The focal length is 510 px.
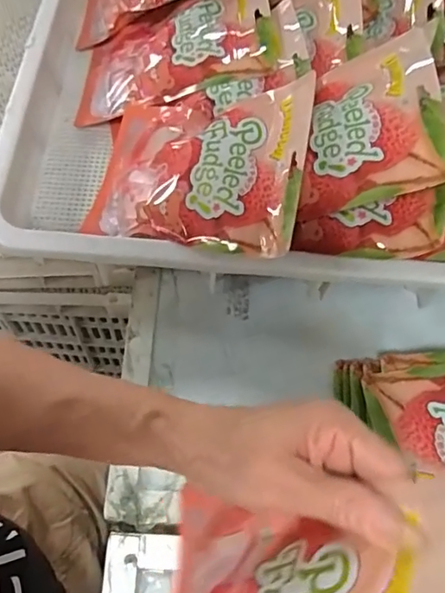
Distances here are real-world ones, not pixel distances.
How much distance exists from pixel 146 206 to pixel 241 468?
29.4cm

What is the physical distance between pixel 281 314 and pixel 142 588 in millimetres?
264

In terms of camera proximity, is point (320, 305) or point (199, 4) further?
point (199, 4)

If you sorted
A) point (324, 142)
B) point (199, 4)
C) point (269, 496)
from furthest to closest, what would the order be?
point (199, 4) → point (324, 142) → point (269, 496)

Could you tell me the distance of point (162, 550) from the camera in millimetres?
384

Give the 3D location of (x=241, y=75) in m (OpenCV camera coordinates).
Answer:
(0.017, -0.210, 0.506)

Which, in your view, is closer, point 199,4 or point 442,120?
point 442,120

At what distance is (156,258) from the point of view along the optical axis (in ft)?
1.455

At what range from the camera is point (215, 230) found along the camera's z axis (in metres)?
0.434

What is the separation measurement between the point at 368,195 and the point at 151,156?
20.0 cm

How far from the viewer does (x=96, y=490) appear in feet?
1.707

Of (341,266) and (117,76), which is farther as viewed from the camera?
(117,76)

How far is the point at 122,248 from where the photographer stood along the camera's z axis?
440 mm

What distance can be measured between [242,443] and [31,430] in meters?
0.128

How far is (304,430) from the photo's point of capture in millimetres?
229

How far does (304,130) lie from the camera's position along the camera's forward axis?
42.1cm

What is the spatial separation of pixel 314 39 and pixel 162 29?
16.2cm

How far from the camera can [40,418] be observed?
0.913ft

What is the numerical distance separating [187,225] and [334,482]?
0.277 m

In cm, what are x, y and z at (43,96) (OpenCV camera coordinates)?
(-19.3, -21.5, 55.6)

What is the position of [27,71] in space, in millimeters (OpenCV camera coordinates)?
(-207, -237, 545)

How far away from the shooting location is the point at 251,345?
1.590ft

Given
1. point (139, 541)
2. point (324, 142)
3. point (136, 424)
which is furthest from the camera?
point (324, 142)
